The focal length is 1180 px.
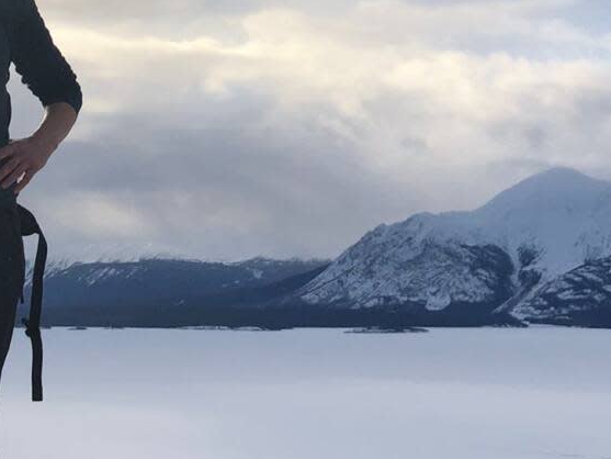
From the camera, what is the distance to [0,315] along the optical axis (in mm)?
4529

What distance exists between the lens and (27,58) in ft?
16.1

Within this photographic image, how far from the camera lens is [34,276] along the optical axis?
4.52m

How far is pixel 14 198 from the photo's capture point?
4.60 metres

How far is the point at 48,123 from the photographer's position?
16.0 feet
